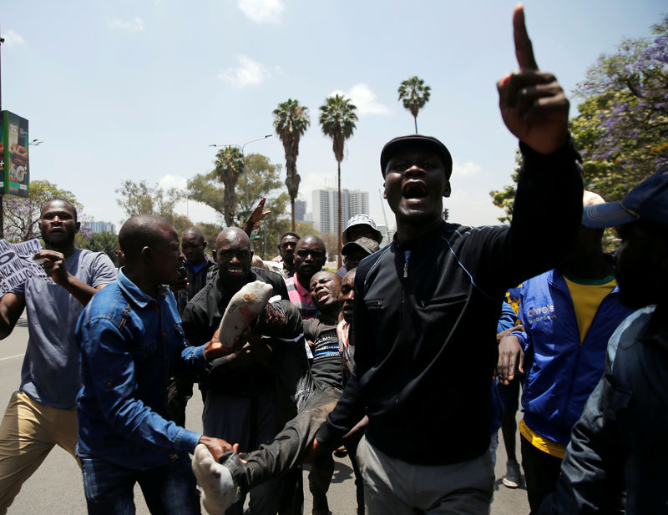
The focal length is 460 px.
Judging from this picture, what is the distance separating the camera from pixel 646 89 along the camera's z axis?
11859 mm

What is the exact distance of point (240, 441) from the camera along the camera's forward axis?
3.08 m

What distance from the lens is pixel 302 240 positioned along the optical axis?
487cm

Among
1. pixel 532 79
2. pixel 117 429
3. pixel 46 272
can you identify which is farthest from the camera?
pixel 46 272

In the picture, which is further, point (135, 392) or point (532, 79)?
point (135, 392)

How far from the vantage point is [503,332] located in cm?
260

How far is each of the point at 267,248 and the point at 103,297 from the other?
5443 cm

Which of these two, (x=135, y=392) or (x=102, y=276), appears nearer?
(x=135, y=392)

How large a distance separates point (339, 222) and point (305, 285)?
30.9 m

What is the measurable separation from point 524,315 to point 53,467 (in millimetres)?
4538

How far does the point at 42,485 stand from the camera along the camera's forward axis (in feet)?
13.2

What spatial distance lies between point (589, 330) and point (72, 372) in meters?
3.10

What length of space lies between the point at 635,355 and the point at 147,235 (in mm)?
2068

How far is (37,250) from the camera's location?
3.09 meters

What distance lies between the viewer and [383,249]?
2062 mm

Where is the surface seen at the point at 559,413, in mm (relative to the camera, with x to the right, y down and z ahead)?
(1111, 768, 2273)

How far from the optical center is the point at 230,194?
3859 cm

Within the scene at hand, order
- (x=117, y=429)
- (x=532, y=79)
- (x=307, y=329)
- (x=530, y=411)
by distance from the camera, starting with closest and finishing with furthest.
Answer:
1. (x=532, y=79)
2. (x=117, y=429)
3. (x=530, y=411)
4. (x=307, y=329)

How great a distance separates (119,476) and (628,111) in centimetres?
1425

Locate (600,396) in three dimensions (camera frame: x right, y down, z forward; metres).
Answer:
(0.79, 0.41, 1.37)

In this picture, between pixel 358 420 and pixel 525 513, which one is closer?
pixel 358 420

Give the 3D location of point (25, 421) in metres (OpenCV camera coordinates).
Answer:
(-1.96, 1.04, 2.94)

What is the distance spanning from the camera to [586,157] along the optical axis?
49.7ft
